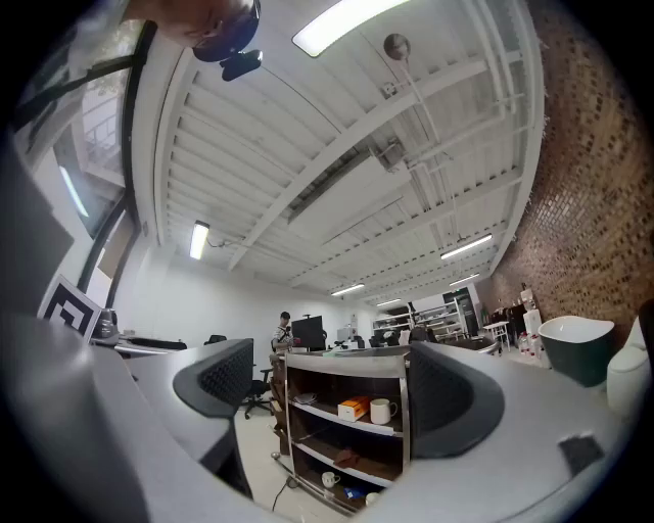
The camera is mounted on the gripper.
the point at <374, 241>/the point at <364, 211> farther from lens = point at <374, 241>
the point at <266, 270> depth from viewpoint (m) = 3.93
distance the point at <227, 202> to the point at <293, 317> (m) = 3.54
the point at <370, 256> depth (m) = 3.77
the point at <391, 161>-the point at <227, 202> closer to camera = point at <391, 161>
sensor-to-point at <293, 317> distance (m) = 4.39
